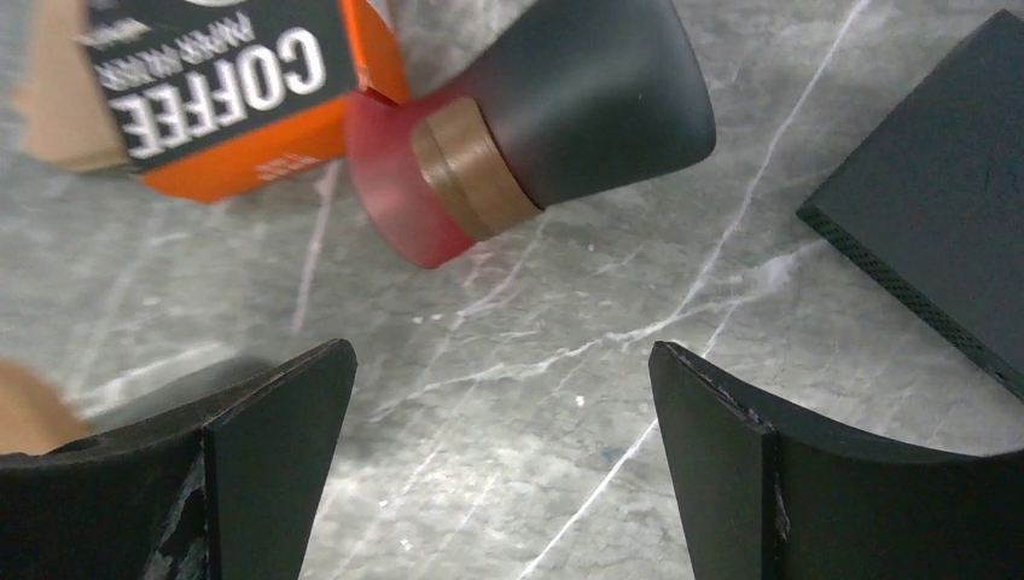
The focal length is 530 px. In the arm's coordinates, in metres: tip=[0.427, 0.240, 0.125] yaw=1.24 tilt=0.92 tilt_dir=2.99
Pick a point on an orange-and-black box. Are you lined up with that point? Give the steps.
Orange-and-black box: at (228, 75)
Spot straight below the gripper: (563, 332)
Error right in the image ≈ -0.146 m
Error up in the image ≈ 0.118 m
Image right, in the arm's axes = (cos(yaw), sin(yaw)) = (cos(1.24), sin(1.24)) = (0.325, 0.946)
Image up, in the arm's axes = (-sin(yaw), cos(yaw)) = (-0.946, 0.325)
Move = error right × image right + error up × image up = -0.146 × (0.325, 0.946) + 0.118 × (-0.946, 0.325) = (-0.159, -0.100) m
New position = tip + move = (0.427, 0.240) + (-0.159, -0.100) = (0.268, 0.140) m
Length of the move = √((-0.159)² + (-0.100)²) = 0.188 m
Lined up (within 0.02 m)? 0.188 ≥ 0.02, so no
